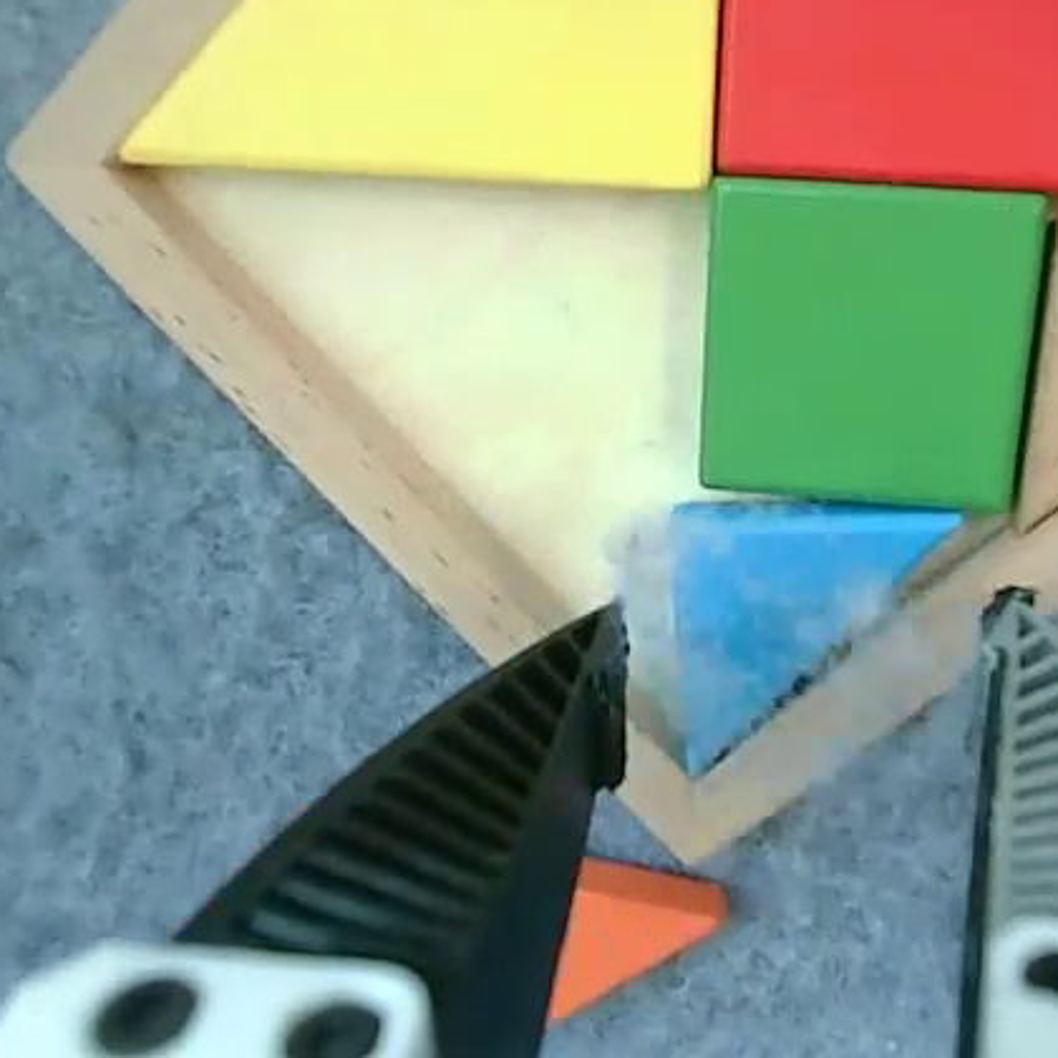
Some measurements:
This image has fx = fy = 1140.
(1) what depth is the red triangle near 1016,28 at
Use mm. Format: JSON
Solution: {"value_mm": 112}
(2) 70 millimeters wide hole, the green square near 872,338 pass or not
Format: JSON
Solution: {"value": true}
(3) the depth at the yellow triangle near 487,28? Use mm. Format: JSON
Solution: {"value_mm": 120}
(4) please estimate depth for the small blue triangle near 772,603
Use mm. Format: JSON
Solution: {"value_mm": 127}
